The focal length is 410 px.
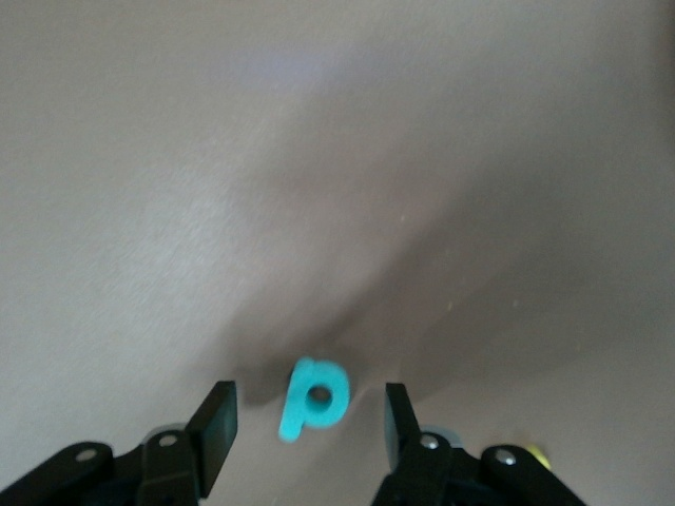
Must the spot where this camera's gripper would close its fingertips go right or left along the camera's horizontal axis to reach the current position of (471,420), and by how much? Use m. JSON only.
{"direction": "right", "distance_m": 0.066}

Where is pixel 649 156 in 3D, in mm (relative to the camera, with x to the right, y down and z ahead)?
(119, -38, 156)

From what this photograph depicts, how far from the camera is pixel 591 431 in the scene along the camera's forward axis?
0.566 ft

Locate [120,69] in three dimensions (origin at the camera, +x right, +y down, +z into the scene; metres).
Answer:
(-0.081, -0.068, 0.148)

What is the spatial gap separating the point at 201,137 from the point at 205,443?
10.6 centimetres

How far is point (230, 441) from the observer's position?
0.149m

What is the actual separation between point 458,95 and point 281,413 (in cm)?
14.4

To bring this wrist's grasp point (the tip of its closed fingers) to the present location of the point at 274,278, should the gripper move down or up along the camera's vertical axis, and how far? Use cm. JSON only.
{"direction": "up", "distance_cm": 5.0}

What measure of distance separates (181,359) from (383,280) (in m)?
0.087

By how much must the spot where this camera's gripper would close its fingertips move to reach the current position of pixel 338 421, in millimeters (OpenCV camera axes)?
(10, 10, 6)

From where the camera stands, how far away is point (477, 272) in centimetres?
16.2

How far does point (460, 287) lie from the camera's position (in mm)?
162

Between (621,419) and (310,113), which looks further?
(621,419)

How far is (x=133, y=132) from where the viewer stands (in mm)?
152

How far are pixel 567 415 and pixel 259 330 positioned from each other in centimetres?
13.4

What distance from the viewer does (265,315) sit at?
0.533 feet

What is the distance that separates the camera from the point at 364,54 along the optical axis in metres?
0.149

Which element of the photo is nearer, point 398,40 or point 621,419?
point 398,40

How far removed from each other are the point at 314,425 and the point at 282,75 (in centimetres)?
13.4

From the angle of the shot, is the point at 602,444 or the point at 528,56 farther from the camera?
the point at 602,444

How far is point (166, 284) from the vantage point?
16.0cm

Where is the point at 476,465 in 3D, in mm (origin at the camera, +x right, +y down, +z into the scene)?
(37, 57, 110)

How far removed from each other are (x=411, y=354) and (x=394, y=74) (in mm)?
109

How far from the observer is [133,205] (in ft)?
0.510

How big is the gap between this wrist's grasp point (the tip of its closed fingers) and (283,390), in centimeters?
1.4
